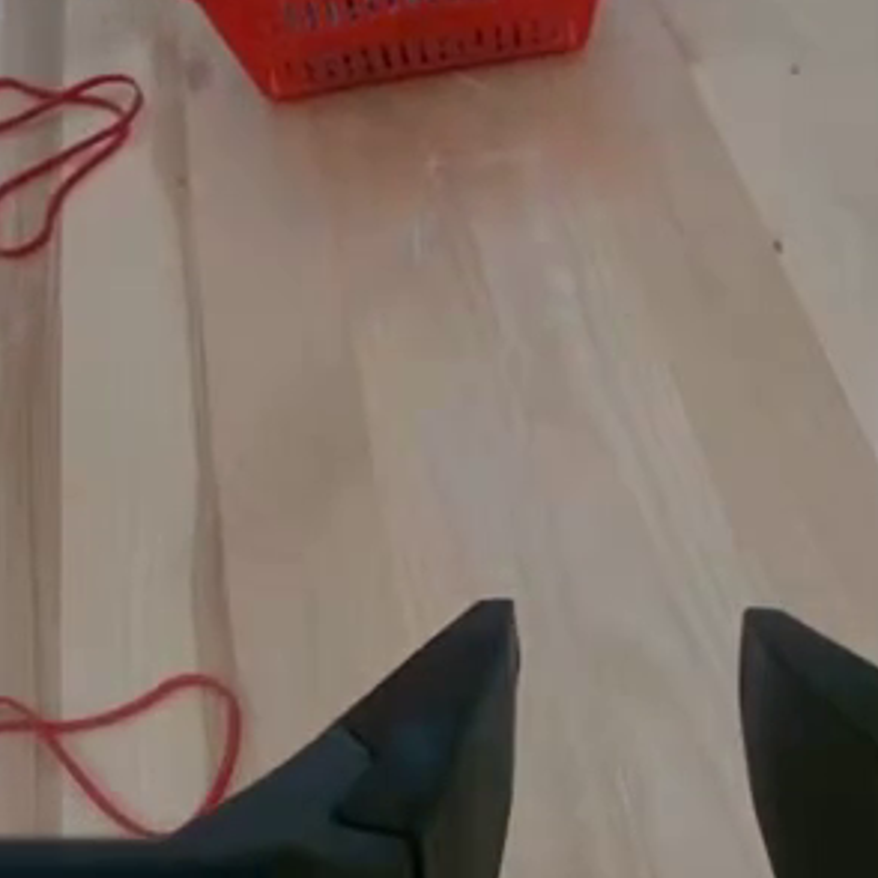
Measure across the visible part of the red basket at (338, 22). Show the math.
Physical span ~ 13.3 cm
Edges: (210, 14), (592, 14)
Apparent span = 592 - 210 = 382 px
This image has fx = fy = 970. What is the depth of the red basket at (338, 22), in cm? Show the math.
Depth = focal length * physical span / apparent span = 970 * 13.3 / 382 = 33.8 cm
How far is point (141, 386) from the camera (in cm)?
30.5
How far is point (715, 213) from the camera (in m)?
0.324
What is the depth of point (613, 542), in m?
0.269
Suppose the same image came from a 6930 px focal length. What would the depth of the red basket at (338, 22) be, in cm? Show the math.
Depth = focal length * physical span / apparent span = 6930 * 13.3 / 382 = 241.3 cm
